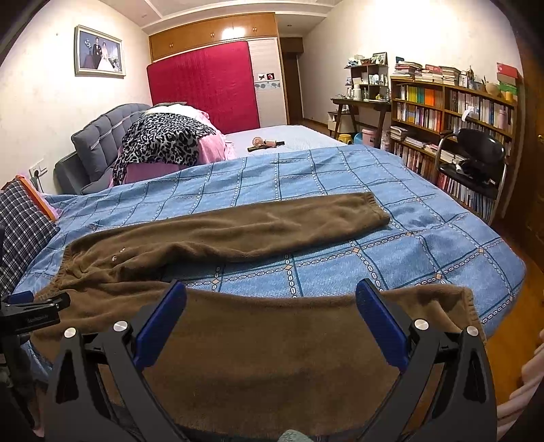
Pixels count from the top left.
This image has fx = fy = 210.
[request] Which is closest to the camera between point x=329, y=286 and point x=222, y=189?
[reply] Closer: point x=329, y=286
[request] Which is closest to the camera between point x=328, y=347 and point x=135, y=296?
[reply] Closer: point x=328, y=347
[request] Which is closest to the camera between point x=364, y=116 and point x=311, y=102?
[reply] Closer: point x=364, y=116
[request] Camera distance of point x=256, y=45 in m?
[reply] That's 2.64 meters.
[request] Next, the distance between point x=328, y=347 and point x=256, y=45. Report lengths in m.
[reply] It comes to 4.02 meters.
